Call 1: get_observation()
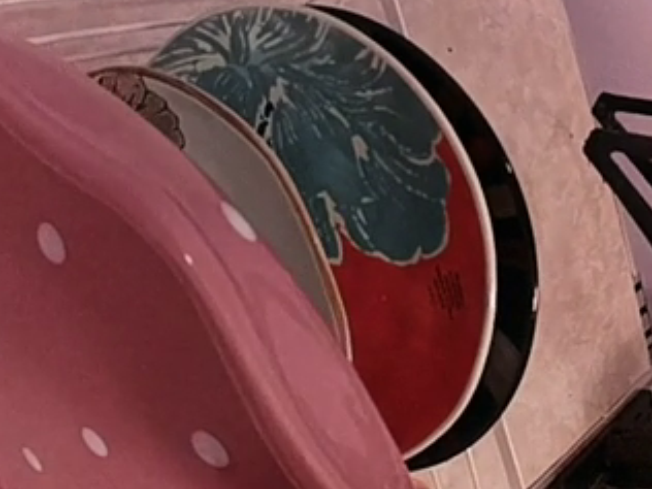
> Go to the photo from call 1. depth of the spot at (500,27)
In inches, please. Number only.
25.3
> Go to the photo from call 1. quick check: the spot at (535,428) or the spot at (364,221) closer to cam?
spot at (364,221)
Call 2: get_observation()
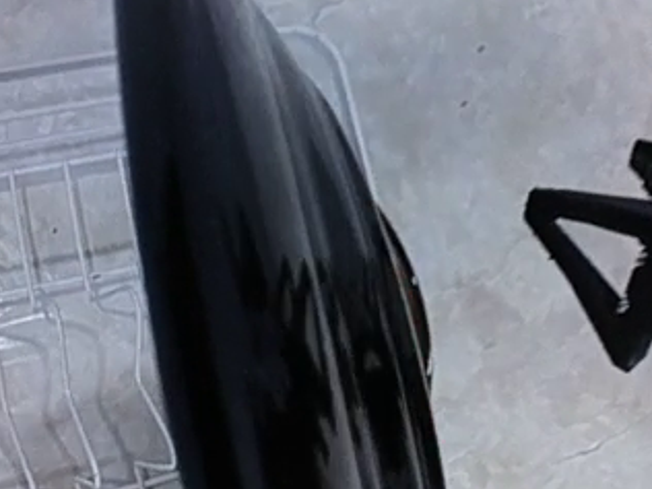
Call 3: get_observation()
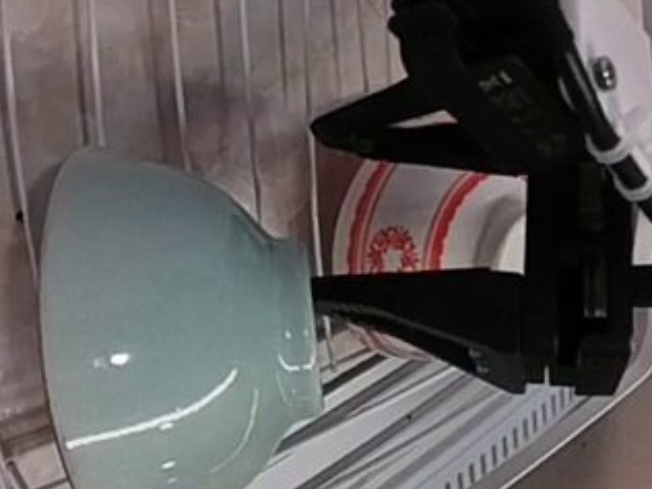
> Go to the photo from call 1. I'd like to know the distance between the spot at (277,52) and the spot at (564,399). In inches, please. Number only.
19.0
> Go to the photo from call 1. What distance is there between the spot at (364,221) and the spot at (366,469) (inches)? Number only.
9.0
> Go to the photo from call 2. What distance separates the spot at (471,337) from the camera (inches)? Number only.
17.7
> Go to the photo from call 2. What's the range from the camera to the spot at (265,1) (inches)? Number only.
17.6
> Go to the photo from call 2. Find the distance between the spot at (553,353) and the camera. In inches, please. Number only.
18.3
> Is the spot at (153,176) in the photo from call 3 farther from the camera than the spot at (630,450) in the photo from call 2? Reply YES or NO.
NO
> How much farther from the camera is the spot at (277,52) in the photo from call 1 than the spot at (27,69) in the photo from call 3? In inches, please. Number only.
2.5
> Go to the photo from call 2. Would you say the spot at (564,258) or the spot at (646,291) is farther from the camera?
spot at (564,258)
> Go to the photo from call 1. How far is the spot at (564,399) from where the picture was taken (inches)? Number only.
25.6
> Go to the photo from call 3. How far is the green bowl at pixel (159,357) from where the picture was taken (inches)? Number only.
6.6
